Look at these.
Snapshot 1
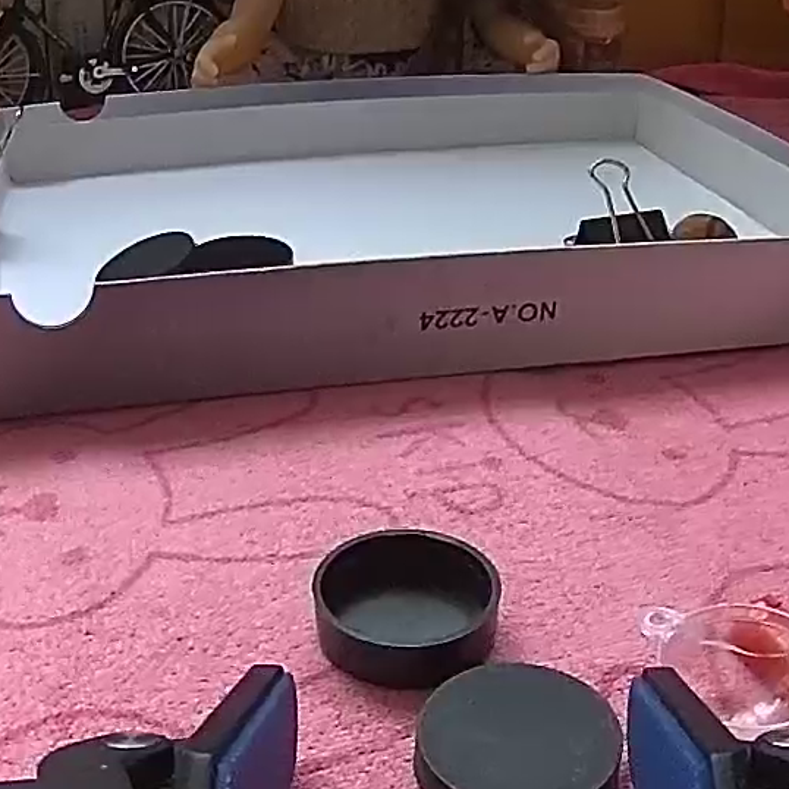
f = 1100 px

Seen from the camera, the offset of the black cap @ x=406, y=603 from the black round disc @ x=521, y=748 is 20 millimetres to the left, 19 millimetres up and 32 millimetres forward.
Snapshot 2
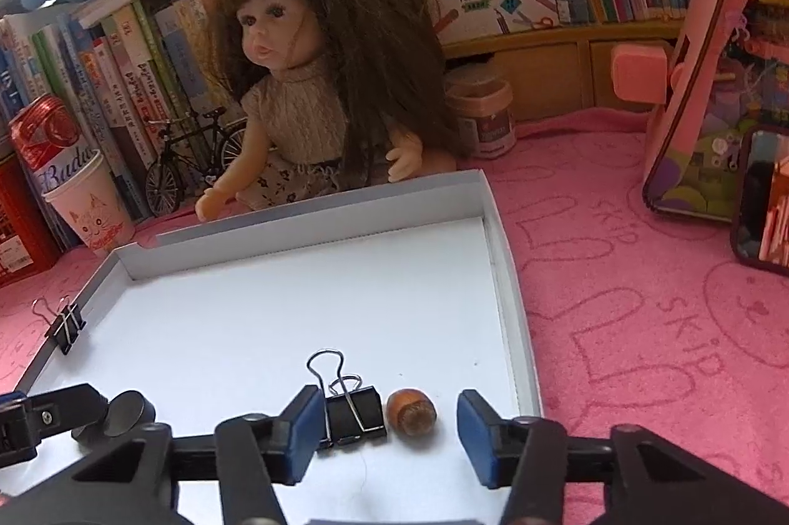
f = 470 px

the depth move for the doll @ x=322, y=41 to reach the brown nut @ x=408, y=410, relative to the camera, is closer
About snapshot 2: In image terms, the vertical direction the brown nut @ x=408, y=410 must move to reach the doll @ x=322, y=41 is up.
